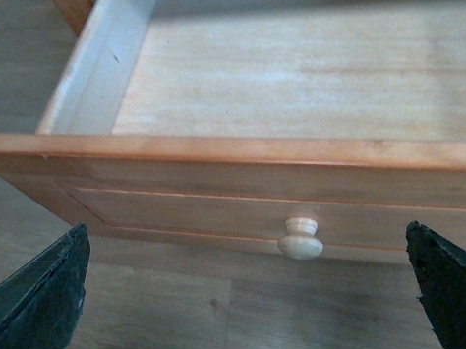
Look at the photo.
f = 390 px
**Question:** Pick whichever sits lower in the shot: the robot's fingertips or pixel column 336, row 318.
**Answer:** pixel column 336, row 318

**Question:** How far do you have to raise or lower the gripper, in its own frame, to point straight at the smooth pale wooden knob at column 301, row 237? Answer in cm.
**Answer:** down by 8.2 cm

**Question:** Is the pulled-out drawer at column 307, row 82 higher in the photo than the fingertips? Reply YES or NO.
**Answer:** YES

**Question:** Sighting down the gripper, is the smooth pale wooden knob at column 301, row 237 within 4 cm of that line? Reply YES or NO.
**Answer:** NO

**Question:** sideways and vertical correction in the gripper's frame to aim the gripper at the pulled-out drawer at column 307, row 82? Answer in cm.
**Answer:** right by 7.3 cm, then down by 4.8 cm

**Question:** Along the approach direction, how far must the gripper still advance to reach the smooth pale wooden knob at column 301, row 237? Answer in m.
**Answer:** 0.086 m

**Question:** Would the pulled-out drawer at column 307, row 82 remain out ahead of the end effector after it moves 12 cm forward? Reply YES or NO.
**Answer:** YES

